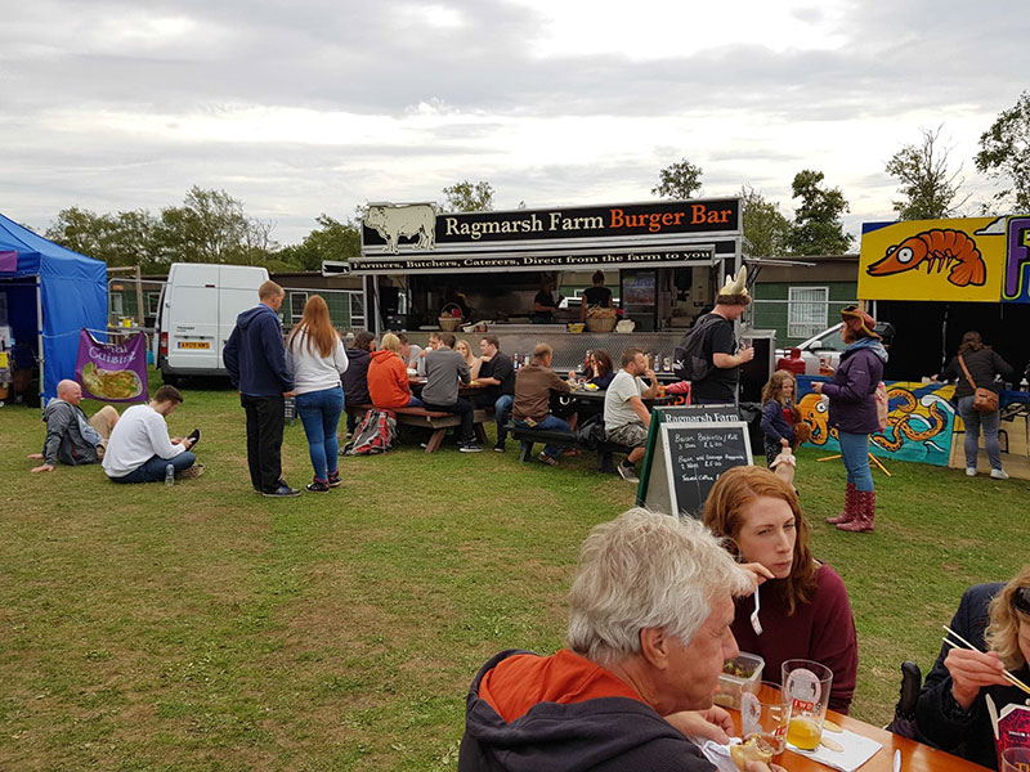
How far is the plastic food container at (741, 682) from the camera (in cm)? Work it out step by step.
Opposite edges: (747, 653), (732, 710)
Physical size ≈ 14.8 cm
Size in the image = √((747 - 732)² + (710 - 653)²) = 59 px
Focal length ≈ 740 px
Distance from the camera = focal length · physical size / size in the image = 740 · 14.8 / 59 = 185.6 cm
